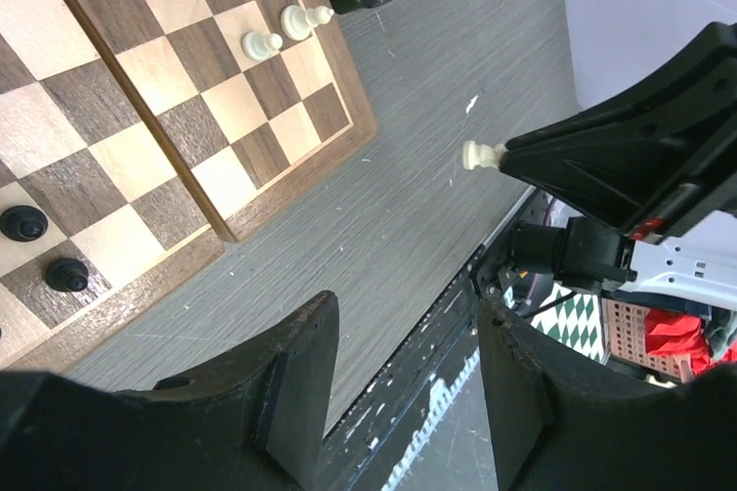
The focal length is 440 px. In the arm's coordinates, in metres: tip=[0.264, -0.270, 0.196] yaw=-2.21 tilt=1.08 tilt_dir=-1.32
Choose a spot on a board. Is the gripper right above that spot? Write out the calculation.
Board: pixel (74, 163)
Going straight down, the gripper lands at: (200, 257)
Gap right in the picture ≈ -0.056 m
Gap up in the picture ≈ 0.050 m
Picture right, in the arm's axes = (cos(yaw), sin(yaw)) = (cos(-2.21), sin(-2.21)) = (-0.597, -0.803)
Picture up, in the arm's axes = (-sin(yaw), cos(yaw)) = (0.803, -0.597)
Move = gap right × picture right + gap up × picture up = -0.056 × (-0.597, -0.803) + 0.050 × (0.803, -0.597) = (0.074, 0.015) m
Target = tip + move = (0.264, -0.270) + (0.074, 0.015) = (0.338, -0.255) m
Length of the move = √(0.074² + 0.015²) = 0.076 m
Lined up (within 0.02 m)? 0.076 ≥ 0.02, so no
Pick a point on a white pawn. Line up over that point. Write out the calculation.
White pawn: pixel (300, 19)
Going straight down, the gripper lands at: (200, 257)
Gap right in the picture ≈ 0.062 m
Gap up in the picture ≈ 0.142 m
Picture right, in the arm's axes = (cos(yaw), sin(yaw)) = (cos(-2.21), sin(-2.21)) = (-0.597, -0.803)
Picture up, in the arm's axes = (-sin(yaw), cos(yaw)) = (0.803, -0.597)
Move = gap right × picture right + gap up × picture up = 0.062 × (-0.597, -0.803) + 0.142 × (0.803, -0.597) = (0.077, -0.135) m
Target = tip + move = (0.264, -0.270) + (0.077, -0.135) = (0.341, -0.405) m
Length of the move = √(0.077² + (-0.135)²) = 0.155 m
Lined up before the move (within 0.02 m)? 0.155 ≥ 0.02, so no
